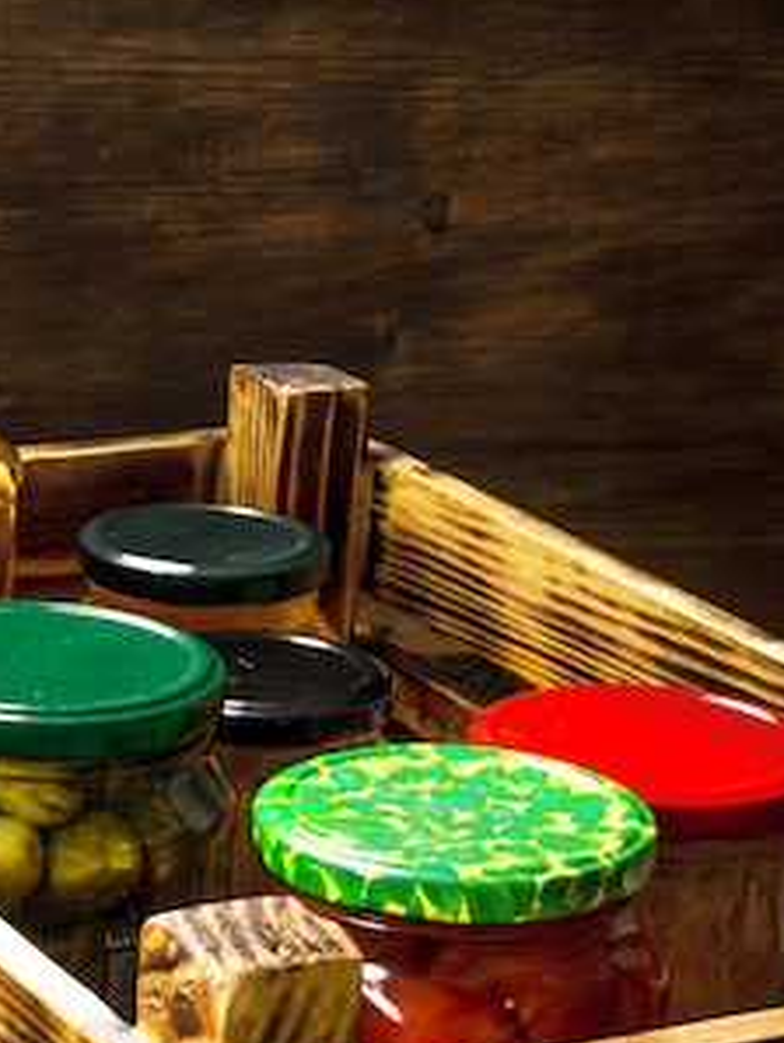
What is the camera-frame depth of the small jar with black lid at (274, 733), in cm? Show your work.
Edge pixels: (267, 631), (267, 892)
Actual span across the line of sight ~ 8.6 cm
Apparent span = 892 - 631 = 261 px
Focal length ~ 3100 px
Depth = focal length * actual span / apparent span = 3100 * 8.6 / 261 = 102.1 cm
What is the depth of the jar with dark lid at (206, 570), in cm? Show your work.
Edge pixels: (80, 564), (328, 571)
Actual span across the line of sight ~ 8.9 cm
Apparent span = sqrt((328 - 80)**2 + (571 - 564)**2) = 248 px
Depth = focal length * actual span / apparent span = 3100 * 8.9 / 248 = 111.2 cm
